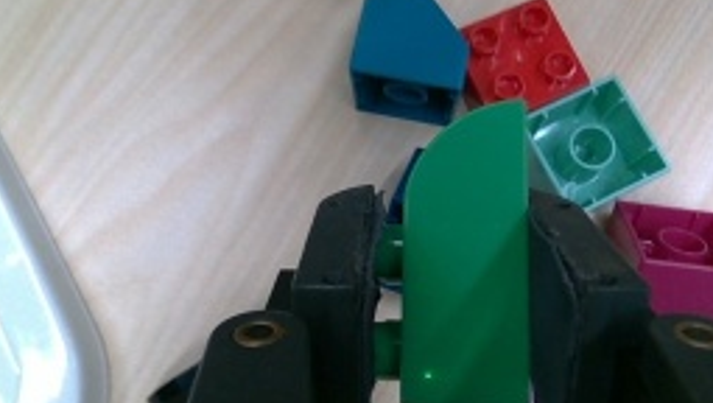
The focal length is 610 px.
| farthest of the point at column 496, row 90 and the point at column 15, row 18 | The point at column 15, row 18 |
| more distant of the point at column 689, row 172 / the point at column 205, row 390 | The point at column 689, row 172 |
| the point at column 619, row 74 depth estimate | 8 inches |
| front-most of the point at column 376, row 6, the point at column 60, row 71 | The point at column 376, row 6 |
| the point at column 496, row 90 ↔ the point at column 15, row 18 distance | 6 inches |
